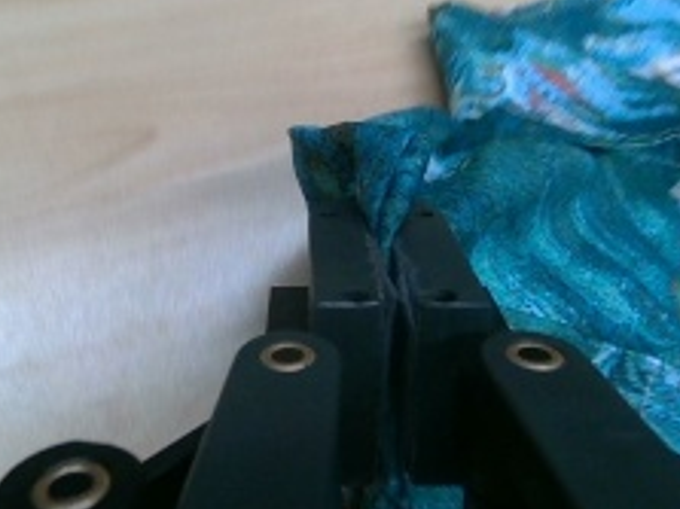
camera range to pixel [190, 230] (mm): 149
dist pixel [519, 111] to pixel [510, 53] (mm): 20
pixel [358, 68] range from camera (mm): 180
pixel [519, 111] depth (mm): 176
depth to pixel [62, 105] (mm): 155
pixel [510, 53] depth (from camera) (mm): 184
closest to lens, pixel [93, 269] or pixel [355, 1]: pixel [93, 269]
